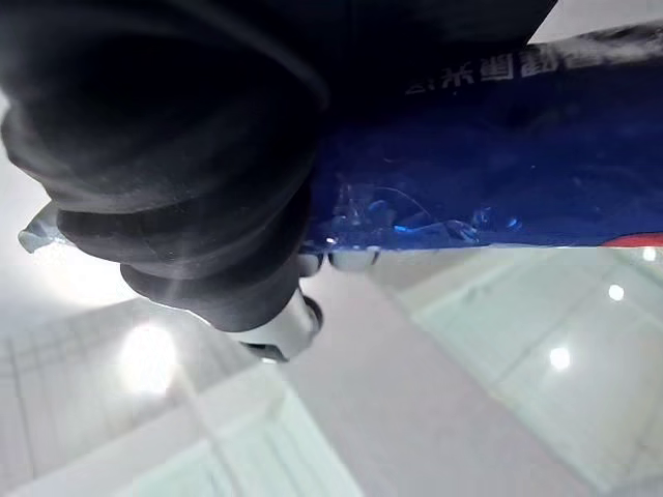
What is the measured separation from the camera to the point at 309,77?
0.199ft

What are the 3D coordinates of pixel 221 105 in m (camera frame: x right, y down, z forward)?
(-0.017, -0.027, 0.054)

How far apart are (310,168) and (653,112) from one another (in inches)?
2.51

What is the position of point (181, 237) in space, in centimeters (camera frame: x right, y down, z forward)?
(-2.9, -0.5, 6.4)

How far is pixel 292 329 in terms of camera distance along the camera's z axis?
0.459 ft

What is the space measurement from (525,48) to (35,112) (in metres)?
0.093

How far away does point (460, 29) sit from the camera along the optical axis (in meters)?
0.065

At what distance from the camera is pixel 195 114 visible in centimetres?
5.3

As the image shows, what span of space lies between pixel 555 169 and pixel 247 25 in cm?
6.1

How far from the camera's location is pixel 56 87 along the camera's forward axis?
5.1 cm

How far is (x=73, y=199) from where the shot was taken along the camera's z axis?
67mm

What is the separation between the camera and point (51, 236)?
0.101m

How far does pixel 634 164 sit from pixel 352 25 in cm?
5.8

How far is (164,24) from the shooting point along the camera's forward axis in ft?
0.157

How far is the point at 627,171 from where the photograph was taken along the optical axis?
2.25 inches

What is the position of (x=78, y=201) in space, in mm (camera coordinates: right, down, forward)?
(-52, -12, 66)

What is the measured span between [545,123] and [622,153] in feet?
0.048
